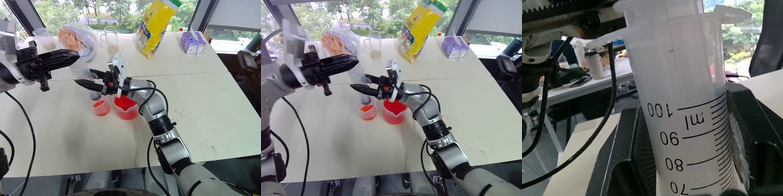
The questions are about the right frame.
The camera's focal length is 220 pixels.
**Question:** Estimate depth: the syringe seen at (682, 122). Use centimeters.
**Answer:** around 7.2 centimeters

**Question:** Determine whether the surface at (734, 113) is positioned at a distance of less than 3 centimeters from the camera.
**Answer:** no

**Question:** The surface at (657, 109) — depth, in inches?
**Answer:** around 2.9 inches

